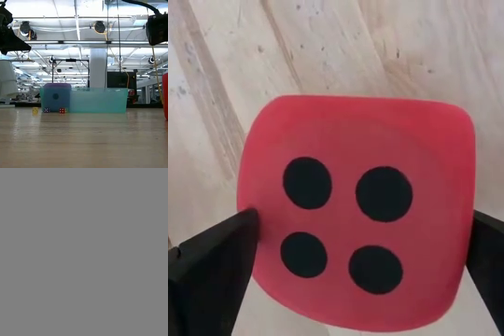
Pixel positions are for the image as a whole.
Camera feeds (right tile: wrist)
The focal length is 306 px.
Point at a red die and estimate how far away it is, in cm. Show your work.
Location: (356, 210)
Endpoints: (237, 208), (472, 219)
Span in the image = sqrt((472 - 237)**2 + (219 - 208)**2) = 235 px
Physical span ~ 7.3 cm
Distance from the camera = focal length * physical span / span in the image = 306 * 7.3 / 235 = 9.5 cm
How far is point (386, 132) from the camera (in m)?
0.086
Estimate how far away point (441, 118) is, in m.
0.084
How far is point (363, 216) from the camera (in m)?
0.091
